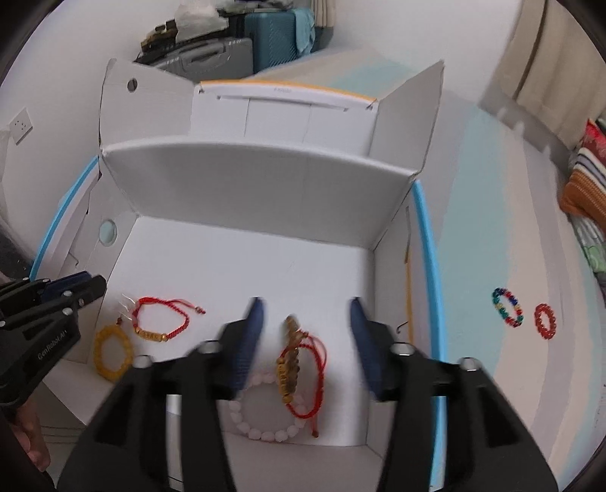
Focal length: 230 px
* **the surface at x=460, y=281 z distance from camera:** 266 mm
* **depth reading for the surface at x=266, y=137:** 378 mm
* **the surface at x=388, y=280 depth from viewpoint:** 209 mm
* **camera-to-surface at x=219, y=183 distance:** 212 mm
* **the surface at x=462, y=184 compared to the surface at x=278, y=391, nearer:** the surface at x=278, y=391
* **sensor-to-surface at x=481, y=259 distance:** 293 mm
